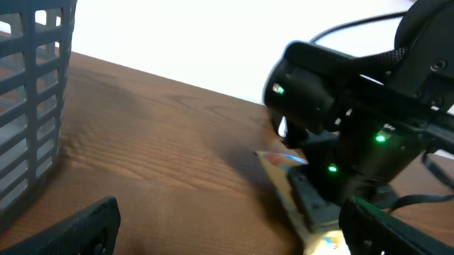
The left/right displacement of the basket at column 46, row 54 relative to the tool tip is 13.2 cm left.
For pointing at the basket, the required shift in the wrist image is up.
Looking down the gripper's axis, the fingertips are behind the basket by 10.1 cm.
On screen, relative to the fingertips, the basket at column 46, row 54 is higher.
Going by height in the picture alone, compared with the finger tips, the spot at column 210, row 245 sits lower.
